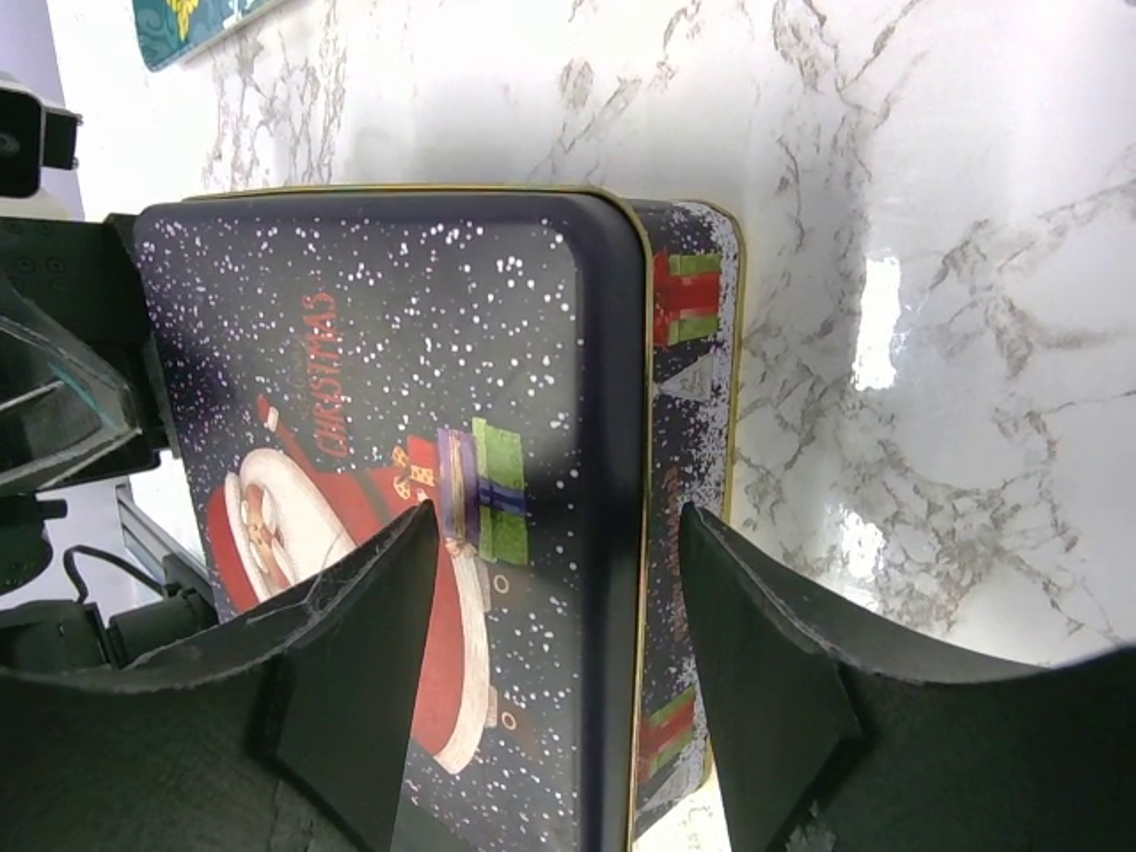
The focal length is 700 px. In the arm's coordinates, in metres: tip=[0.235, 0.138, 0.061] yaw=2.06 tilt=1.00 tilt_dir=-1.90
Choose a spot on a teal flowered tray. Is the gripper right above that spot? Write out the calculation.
Teal flowered tray: pixel (174, 27)
Where the gripper would land: (555, 524)
Offset right in the picture ≈ -0.360 m
Offset up in the picture ≈ 0.198 m
Picture right, in the arm's axes = (cos(yaw), sin(yaw)) = (cos(2.06), sin(2.06)) = (-0.470, 0.883)
Picture up, in the arm's axes = (-sin(yaw), cos(yaw)) = (-0.883, -0.470)
Move = offset right * picture right + offset up * picture up = -0.360 * (-0.470, 0.883) + 0.198 * (-0.883, -0.470) = (-0.006, -0.411) m
Target = tip + move = (0.235, 0.138) + (-0.006, -0.411) = (0.229, -0.273) m
Distance to move = sqrt((-0.006)^2 + (-0.411)^2) = 0.411 m
Lined up (within 0.02 m)? 0.411 >= 0.02, so no
